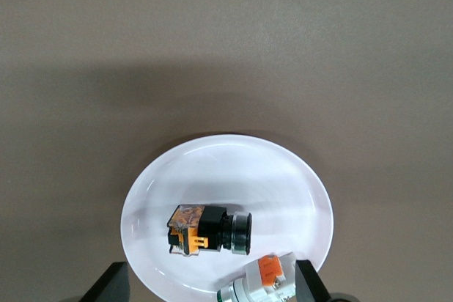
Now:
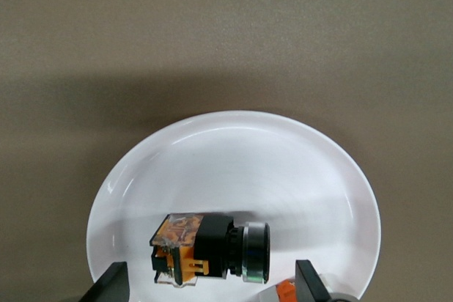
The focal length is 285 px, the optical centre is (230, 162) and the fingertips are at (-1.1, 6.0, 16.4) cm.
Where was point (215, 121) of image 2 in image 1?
[215, 140]
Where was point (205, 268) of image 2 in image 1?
[205, 243]
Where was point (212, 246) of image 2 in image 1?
[211, 228]
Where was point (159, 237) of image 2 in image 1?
[173, 221]
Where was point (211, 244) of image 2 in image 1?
[210, 227]
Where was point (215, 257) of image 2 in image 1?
[213, 236]
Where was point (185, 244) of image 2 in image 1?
[192, 226]
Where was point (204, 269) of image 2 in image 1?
[205, 243]
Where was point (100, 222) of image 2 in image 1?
[130, 210]
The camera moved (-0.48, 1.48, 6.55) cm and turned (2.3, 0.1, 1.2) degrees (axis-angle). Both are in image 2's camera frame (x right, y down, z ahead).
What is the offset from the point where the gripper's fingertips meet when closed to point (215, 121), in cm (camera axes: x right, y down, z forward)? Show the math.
Match in image 1: (215, 140)
Lens distortion: small
Without the rotation = (215, 140) rotated by (-2.3, -0.1, -1.2) degrees = (214, 152)
Parallax in y = 152 − 121 = 31 px
Pixels from centre = 152 − 162 = -10 px
Depth = (focal length × move down − pixels from centre × move ahead) ÷ parallax = (285 × 1.48 − (-10) × 6.55) ÷ 31 = (421.8 − (-65.5)) ÷ 31 = 487.3 ÷ 31 = 15.7 cm
Right of the camera = (x − centre x) × depth ÷ focal length = (215 − 230) × 15.7 ÷ 285 = -0.8 cm
Down from the camera = (y − centre y) × depth ÷ focal length = (121 − 162) × 15.7 ÷ 285 = -2.3 cm
Offset = (right, down, depth) − fingertips = (-0.8, -2.3, 15.7) − (-1.1, 6.0, 16.4) = (0.3, -8.3, -0.7) cm
Between the fingers? no
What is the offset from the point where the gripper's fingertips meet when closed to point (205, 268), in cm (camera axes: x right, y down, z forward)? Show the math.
Match in image 1: (205, 243)
Lens distortion: small
Without the rotation = (205, 243) rotated by (-2.3, -0.1, -1.2) degrees = (206, 256)
Parallax in y = 256 − 268 = -12 px
Pixels from centre = 256 − 162 = 94 px
Depth = (focal length × move down − pixels from centre × move ahead) ÷ parallax = (285 × 1.48 − 94 × 6.55) ÷ (-12) = (421.8 − 615.7) ÷ (-12) = -193.9 ÷ (-12) = 16.2 cm
Right of the camera = (x − centre x) × depth ÷ focal length = (205 − 230) × 16.2 ÷ 285 = -1.4 cm
Down from the camera = (y − centre y) × depth ÷ focal length = (268 − 162) × 16.2 ÷ 285 = 6.0 cm
Offset = (right, down, depth) − fingertips = (-1.4, 6.0, 16.2) − (-1.1, 6.0, 16.4) = (-0.3, 0.0, -0.2) cm
Between the fingers? yes
